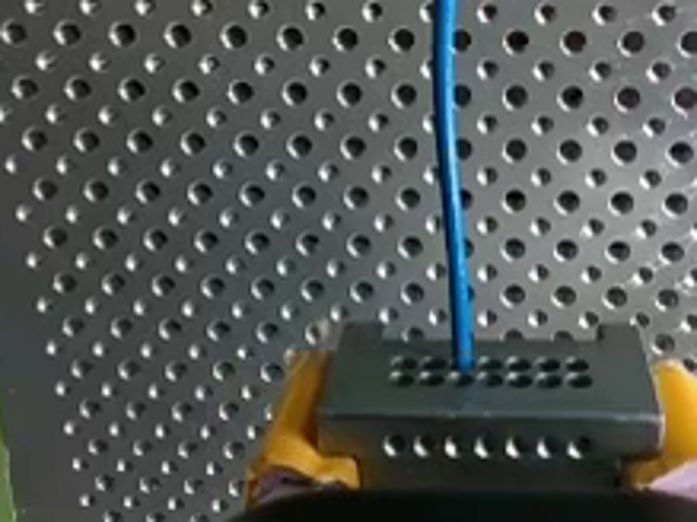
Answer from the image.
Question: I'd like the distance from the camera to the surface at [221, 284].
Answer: About 39.8 centimetres.

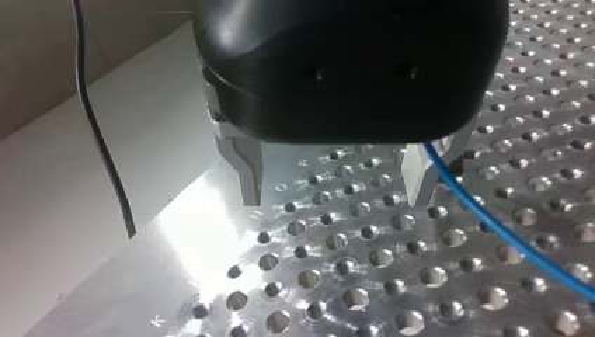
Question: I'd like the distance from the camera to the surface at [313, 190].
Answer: About 20.1 centimetres.

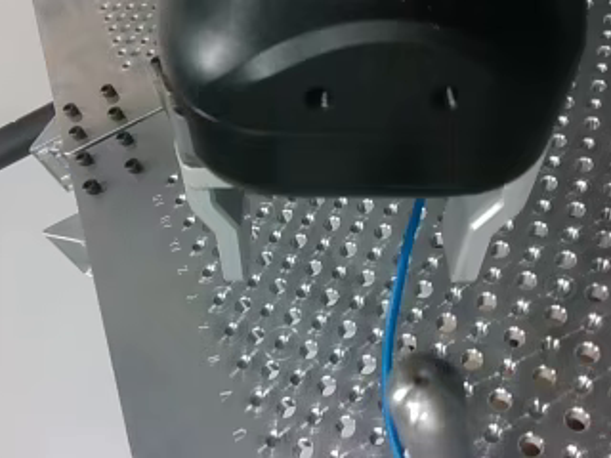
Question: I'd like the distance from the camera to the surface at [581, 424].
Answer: About 21.9 centimetres.

